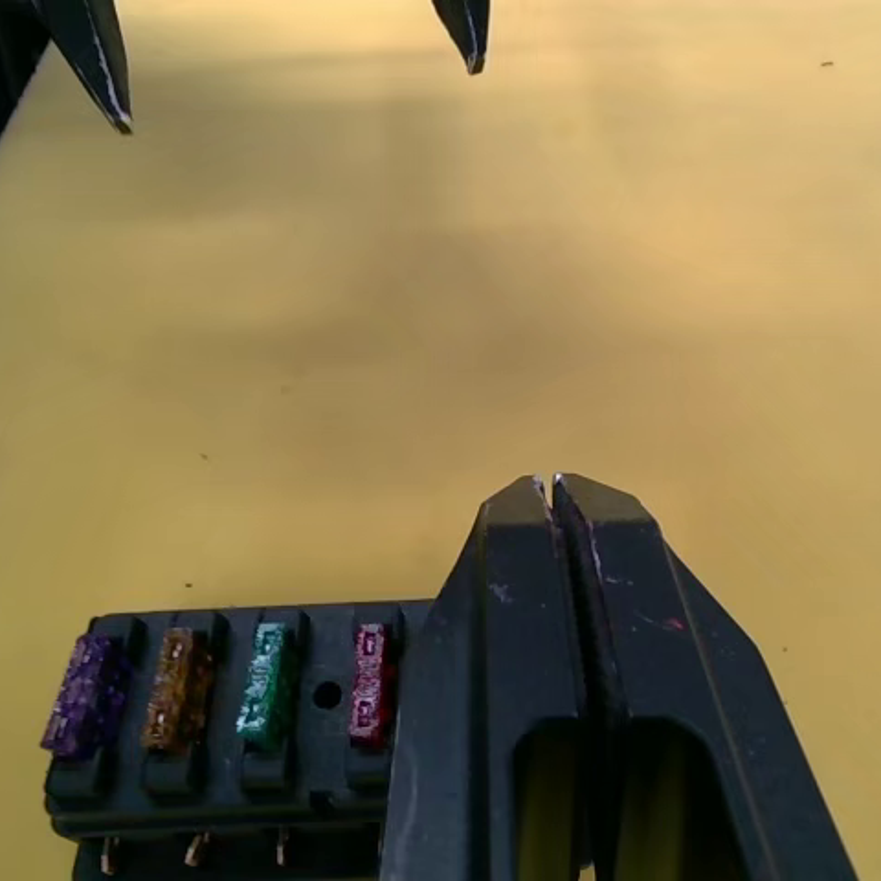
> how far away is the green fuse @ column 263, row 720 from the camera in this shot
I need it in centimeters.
Roughly 11.9 cm
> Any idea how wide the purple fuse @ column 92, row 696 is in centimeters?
Roughly 1.1 cm
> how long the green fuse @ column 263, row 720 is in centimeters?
Roughly 2.1 cm
